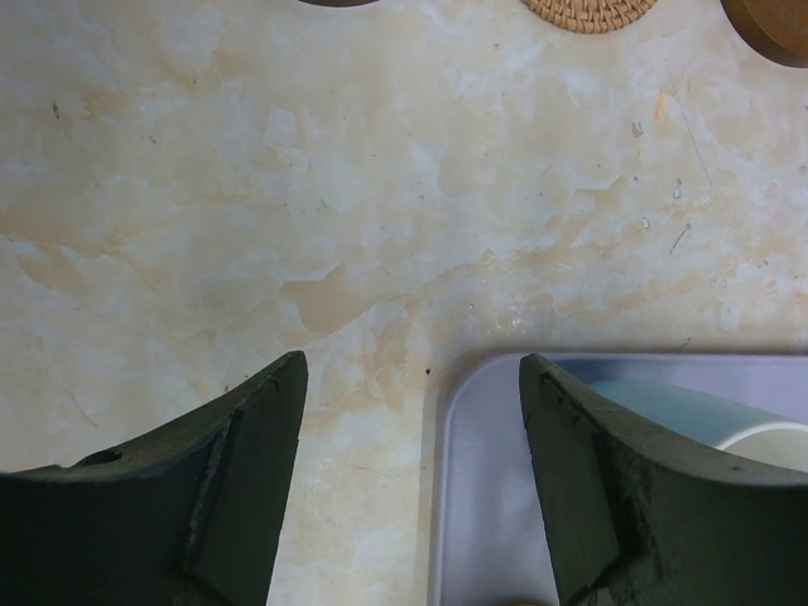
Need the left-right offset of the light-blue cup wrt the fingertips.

right by 99 millimetres

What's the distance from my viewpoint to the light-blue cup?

147 millimetres

